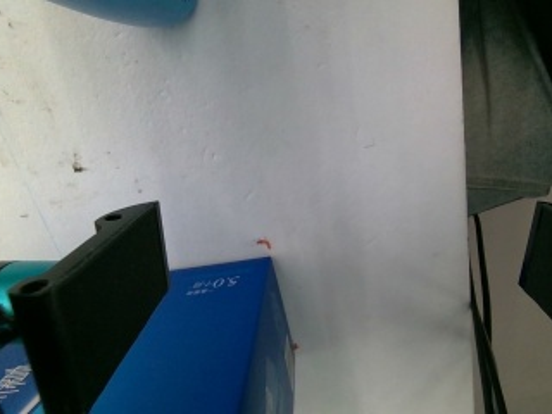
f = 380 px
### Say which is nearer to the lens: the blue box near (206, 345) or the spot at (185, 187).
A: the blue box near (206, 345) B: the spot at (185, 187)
A

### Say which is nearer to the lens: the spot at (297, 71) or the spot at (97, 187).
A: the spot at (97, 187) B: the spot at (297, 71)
B

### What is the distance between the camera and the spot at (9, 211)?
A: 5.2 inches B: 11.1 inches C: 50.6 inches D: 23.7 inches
B

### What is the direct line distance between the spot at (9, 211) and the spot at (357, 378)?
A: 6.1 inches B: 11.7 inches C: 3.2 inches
B

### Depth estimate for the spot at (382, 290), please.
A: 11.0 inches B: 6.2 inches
A

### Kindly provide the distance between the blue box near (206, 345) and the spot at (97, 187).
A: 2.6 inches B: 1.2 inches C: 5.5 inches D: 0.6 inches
C

